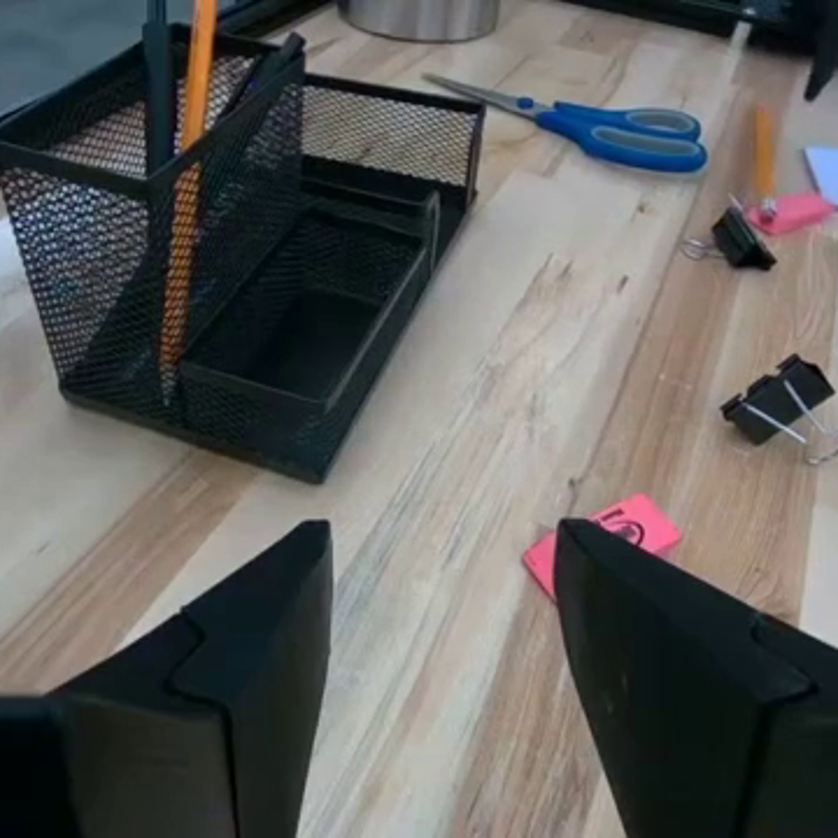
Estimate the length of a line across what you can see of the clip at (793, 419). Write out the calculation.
Physical span ≈ 3.0 cm
Opposite edges: (761, 443), (832, 392)
Span in the image = √((832 - 761)² + (443 - 392)²) = 87 px
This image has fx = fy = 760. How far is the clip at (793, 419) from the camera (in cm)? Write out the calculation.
Depth = focal length × physical span / span in the image = 760 × 3.0 / 87 = 26.2 cm
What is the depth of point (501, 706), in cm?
20.7
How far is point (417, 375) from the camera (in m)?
0.30
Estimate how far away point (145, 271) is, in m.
0.22
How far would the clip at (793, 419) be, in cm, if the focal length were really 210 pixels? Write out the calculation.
Depth = focal length × physical span / span in the image = 210 × 3.0 / 87 = 7.2 cm
